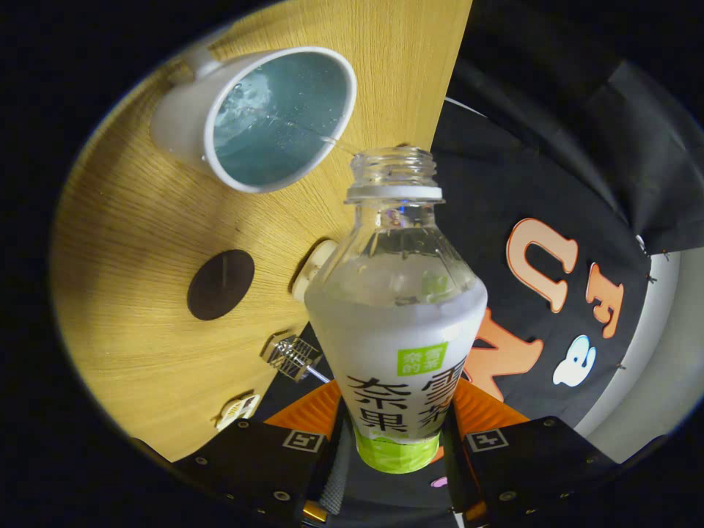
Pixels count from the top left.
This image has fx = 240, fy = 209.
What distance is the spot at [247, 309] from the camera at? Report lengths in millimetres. 332 millimetres.
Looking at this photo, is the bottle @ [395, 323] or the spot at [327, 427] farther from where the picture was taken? The spot at [327, 427].
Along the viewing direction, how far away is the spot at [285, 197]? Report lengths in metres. 0.280 metres.
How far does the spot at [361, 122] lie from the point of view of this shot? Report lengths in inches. 11.5 inches.
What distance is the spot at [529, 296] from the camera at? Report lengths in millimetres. 560 millimetres.
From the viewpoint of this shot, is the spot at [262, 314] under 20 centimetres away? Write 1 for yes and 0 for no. 0
